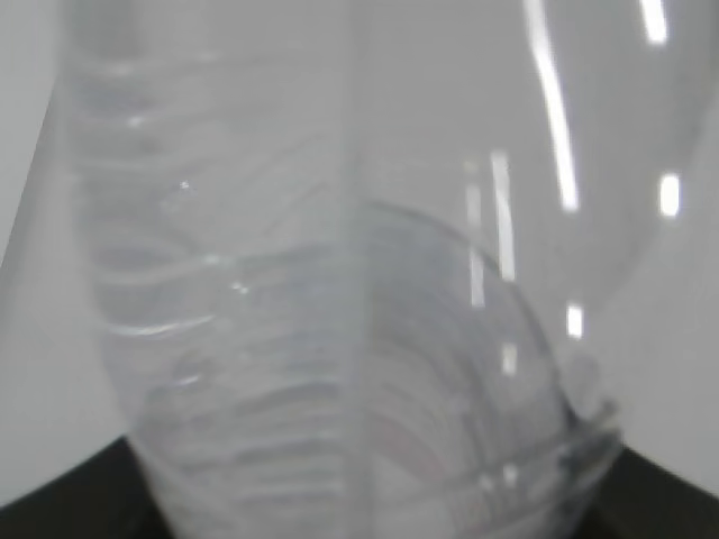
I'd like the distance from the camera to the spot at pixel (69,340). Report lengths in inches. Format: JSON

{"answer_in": 17.4}

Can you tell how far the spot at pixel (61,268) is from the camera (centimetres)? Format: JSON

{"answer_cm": 46.8}

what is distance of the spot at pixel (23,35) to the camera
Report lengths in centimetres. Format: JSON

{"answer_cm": 52.5}

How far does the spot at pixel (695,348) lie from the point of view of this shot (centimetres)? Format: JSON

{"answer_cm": 33.6}

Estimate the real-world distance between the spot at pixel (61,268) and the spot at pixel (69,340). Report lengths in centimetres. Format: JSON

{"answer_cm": 6.5}

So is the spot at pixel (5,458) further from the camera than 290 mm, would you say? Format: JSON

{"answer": true}

